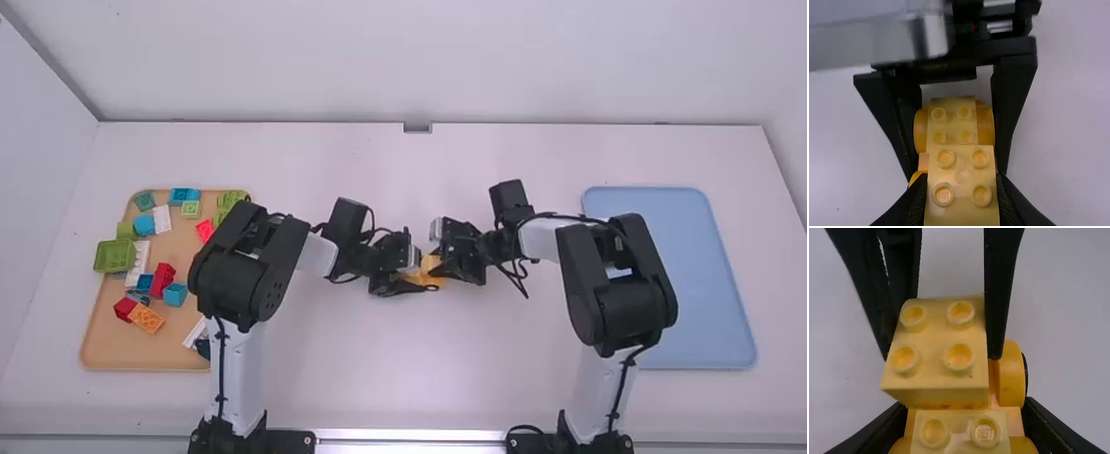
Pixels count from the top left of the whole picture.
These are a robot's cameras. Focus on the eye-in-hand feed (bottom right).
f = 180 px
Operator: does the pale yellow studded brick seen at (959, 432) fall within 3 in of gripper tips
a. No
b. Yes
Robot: b.
